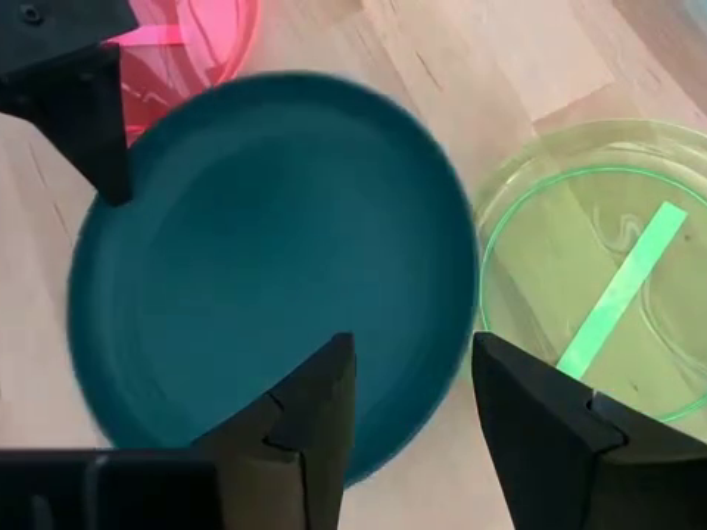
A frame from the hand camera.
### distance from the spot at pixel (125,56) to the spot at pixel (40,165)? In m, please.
Somewhere around 0.08m.

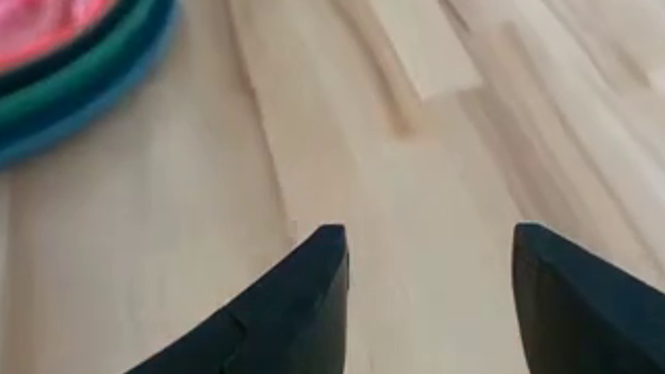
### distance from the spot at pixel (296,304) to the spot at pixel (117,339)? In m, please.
Somewhere around 0.26m.

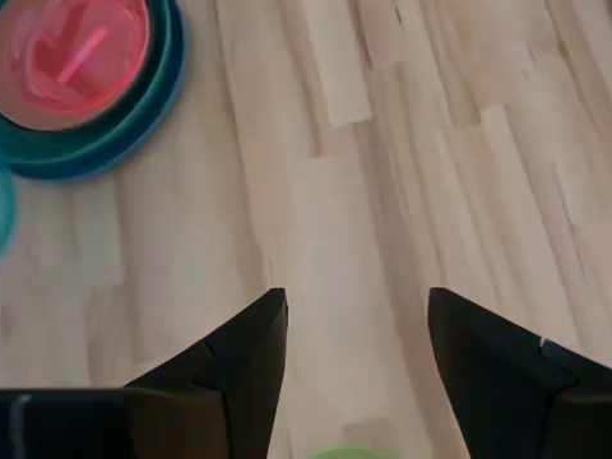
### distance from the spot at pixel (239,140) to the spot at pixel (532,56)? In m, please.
Somewhere around 0.29m.

